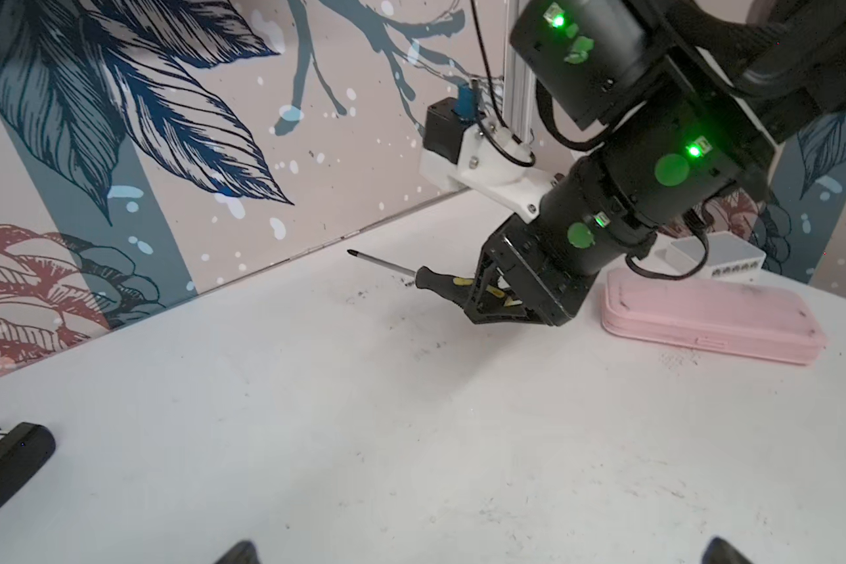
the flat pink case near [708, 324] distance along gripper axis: 308 mm.
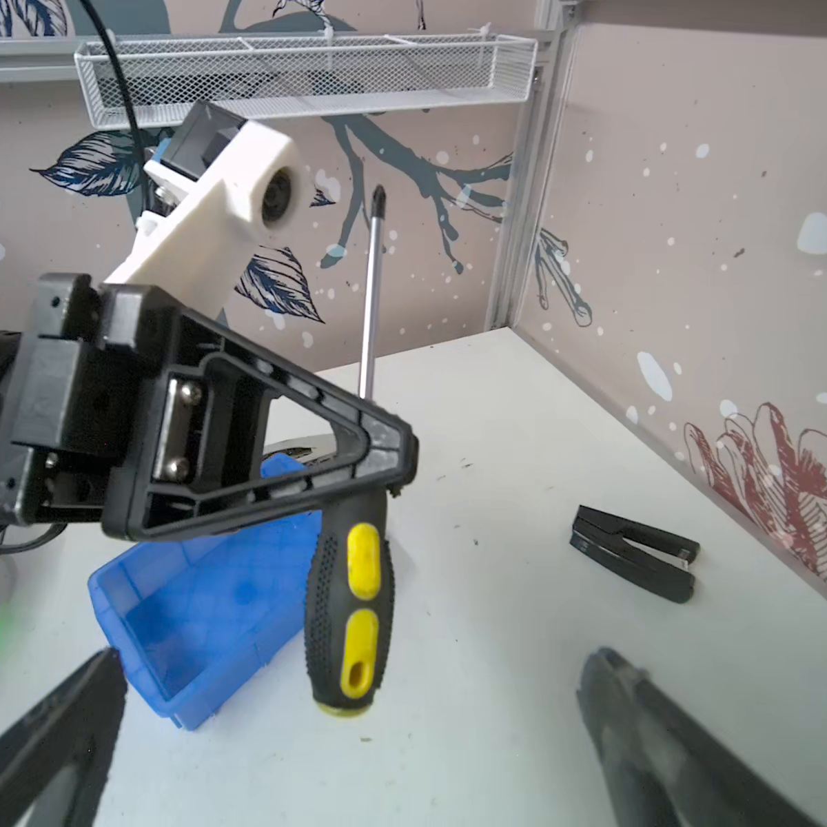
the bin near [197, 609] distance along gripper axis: 228 mm.
